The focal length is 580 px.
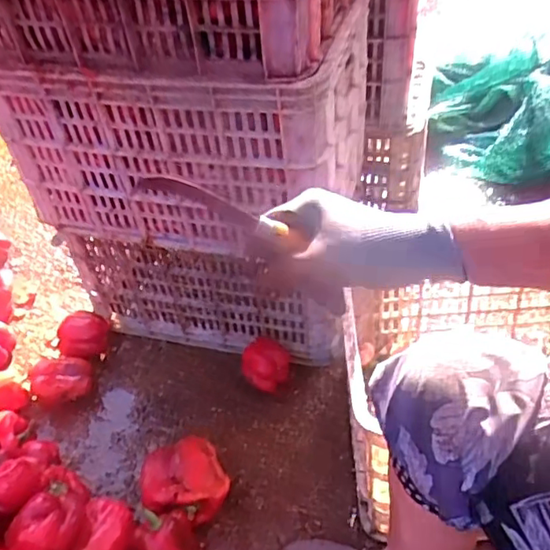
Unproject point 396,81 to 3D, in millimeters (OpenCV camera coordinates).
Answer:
(224, -357, 1062)

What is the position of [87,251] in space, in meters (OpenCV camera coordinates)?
(-0.340, -0.042, 1.041)

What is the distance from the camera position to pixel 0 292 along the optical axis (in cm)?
118.9

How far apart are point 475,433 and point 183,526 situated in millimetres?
524

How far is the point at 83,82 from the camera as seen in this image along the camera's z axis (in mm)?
720

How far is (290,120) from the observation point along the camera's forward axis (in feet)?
2.22

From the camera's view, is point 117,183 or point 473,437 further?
point 117,183

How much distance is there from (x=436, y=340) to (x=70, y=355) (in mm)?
689

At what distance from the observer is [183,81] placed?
67.5 centimetres

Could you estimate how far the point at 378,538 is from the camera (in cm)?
83.6

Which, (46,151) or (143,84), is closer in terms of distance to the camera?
(143,84)

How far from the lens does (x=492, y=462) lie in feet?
1.40

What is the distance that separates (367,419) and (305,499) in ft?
1.07

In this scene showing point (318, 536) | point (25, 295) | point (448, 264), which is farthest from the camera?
point (25, 295)

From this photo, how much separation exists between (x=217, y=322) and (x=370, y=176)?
0.54 m

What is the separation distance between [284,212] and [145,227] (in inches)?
20.65

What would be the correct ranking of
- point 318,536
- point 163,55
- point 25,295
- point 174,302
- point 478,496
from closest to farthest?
point 478,496, point 163,55, point 318,536, point 174,302, point 25,295

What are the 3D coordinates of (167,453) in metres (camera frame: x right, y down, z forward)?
(-0.169, 0.281, 0.911)

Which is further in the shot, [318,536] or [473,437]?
[318,536]

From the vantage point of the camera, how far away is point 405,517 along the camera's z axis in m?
0.60

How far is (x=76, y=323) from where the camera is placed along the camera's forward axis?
3.647 ft

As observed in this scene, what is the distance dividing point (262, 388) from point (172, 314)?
235mm

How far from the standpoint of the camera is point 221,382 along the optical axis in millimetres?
1064
